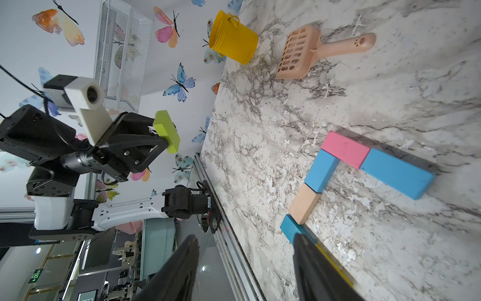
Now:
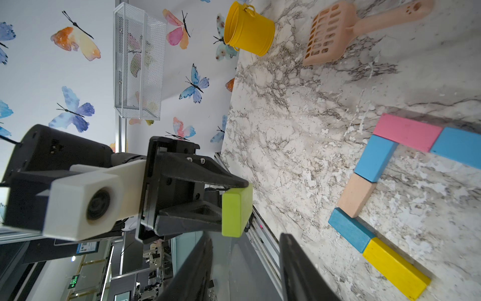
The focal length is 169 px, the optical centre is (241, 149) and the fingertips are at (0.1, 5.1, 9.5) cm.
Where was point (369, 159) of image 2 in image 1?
[316, 171]
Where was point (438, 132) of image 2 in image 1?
[367, 152]
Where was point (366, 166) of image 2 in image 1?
[312, 177]
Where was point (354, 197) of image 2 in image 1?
[301, 205]
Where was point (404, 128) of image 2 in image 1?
[343, 146]
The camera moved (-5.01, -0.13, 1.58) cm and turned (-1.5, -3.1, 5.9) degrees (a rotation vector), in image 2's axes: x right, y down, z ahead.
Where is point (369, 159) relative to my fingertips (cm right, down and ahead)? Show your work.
Match in image 1: (316, 171)
Lens distortion: small
With the camera's turn undone = (316, 171) rotated by (1.5, 3.1, -5.9) degrees = (329, 159)
Shift in x = 329 - 369 = -40 px
Pixels from centre = 329 - 241 = 88 px
Depth = (focal length × move right - pixels from centre × move ahead) / shift = (169 × (-5.01) - 88 × 1.58) / (-40) = (-846.69 - 139.04) / (-40) = -985.73 / (-40) = 24.6 cm
Right of the camera = (x - centre x) × depth / focal length = (369 - 241) × 24.6 / 169 = 18.6 cm
Down from the camera = (y - centre y) × depth / focal length = (159 - 149) × 24.6 / 169 = 1.5 cm
Offset = (right, down, depth) - fingertips = (18.6, 1.5, 24.6) - (0.1, 5.1, 9.5) = (18.5, -3.6, 15.1) cm
Between the fingers? no
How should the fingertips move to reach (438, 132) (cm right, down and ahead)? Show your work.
Match in image 1: (367, 152)
Lens distortion: small
With the camera's turn undone = (367, 152) rotated by (1.5, 3.1, -5.9) degrees = (381, 134)
Shift in x = 381 - 438 = -57 px
Pixels from centre = 381 - 241 = 140 px
Depth = (focal length × move right - pixels from centre × move ahead) / shift = (169 × (-5.01) - 140 × 1.58) / (-57) = (-846.69 - 221.2) / (-57) = -1067.89 / (-57) = 18.7 cm
Right of the camera ≈ 22.0 cm
Down from the camera ≈ -1.8 cm
Offset = (right, down, depth) - fingertips = (22.0, -1.8, 18.7) - (0.1, 5.1, 9.5) = (21.9, -6.9, 9.2) cm
Between the fingers? no
